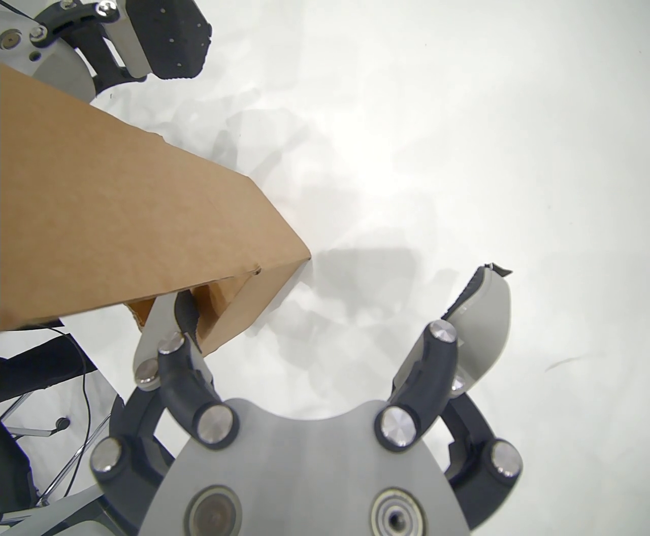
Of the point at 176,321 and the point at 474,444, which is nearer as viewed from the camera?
the point at 474,444

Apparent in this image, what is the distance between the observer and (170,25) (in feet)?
0.39

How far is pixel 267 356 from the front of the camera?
0.20 meters

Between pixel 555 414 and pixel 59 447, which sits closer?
pixel 555 414

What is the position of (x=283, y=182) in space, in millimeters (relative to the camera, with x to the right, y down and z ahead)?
(-22, -58, 185)

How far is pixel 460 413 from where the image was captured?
76 millimetres

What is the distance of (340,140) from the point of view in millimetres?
170

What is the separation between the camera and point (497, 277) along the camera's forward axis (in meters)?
0.08

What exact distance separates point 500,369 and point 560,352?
0.04 metres

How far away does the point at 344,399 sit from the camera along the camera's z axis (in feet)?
0.60

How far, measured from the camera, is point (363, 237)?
0.17 metres

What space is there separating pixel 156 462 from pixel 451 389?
8.8cm

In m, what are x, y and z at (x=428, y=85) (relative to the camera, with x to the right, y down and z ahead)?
(0.077, -0.113, 0.151)

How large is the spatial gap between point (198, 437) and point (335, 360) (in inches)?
5.53

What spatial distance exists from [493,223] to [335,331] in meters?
0.13

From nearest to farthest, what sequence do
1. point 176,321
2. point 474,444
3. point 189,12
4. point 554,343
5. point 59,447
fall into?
point 474,444 → point 176,321 → point 189,12 → point 554,343 → point 59,447

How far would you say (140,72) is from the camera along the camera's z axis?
0.464 feet

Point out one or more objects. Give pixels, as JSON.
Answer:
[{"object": "carton", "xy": [127, 218]}]
